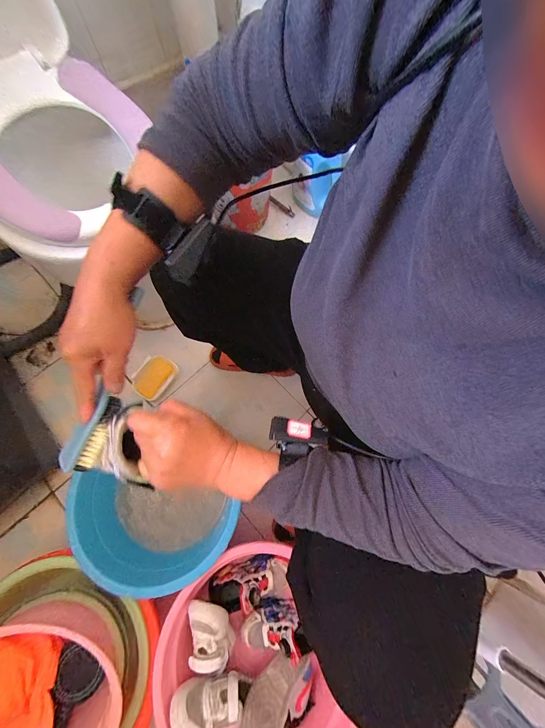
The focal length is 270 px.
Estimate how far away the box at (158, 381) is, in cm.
75.2
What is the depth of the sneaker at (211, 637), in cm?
51.6
